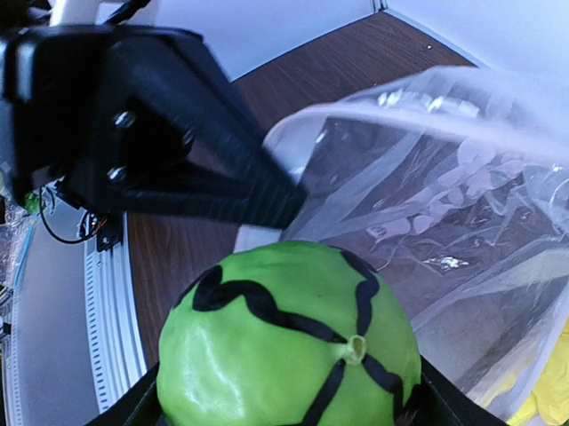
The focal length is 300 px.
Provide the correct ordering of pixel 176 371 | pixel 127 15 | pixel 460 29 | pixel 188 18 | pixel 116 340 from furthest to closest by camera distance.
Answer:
pixel 188 18 > pixel 460 29 > pixel 116 340 > pixel 127 15 > pixel 176 371

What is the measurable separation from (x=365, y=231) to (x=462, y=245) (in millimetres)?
116

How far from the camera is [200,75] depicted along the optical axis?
0.091 meters

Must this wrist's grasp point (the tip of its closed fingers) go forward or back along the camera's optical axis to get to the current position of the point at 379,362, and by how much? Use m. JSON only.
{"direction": "back", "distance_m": 0.030}

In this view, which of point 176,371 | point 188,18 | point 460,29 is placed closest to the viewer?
point 176,371

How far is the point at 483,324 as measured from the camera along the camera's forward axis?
25.8cm

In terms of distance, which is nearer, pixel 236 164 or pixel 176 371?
pixel 176 371

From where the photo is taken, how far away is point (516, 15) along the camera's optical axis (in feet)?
0.977

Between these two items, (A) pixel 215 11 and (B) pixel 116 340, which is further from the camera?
(A) pixel 215 11

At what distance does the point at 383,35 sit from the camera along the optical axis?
53.4 centimetres

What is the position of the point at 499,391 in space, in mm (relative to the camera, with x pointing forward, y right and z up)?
(214, 212, -182)

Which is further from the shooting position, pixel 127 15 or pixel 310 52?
pixel 310 52

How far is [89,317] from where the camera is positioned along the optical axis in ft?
1.415

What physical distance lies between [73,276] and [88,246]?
0.237 ft

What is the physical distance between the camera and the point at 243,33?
1.884ft

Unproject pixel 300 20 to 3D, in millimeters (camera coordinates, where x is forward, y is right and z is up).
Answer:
(595, 26, 435)

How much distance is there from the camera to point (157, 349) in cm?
36.5

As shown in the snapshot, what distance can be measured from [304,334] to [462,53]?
1.965 feet

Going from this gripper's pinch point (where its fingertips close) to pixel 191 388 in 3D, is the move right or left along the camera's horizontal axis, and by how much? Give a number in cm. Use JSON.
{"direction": "left", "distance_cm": 2.3}

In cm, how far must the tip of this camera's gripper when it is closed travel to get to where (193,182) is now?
7.5

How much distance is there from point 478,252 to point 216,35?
2.025 feet

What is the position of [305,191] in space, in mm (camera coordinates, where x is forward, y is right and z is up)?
(94, 5, 6)

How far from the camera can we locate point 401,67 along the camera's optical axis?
470 mm

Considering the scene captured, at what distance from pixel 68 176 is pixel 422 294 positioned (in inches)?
12.63

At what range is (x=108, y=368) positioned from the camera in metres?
0.371

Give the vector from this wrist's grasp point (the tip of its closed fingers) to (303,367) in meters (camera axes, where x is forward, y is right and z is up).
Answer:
(-0.036, 0.001, 0.022)
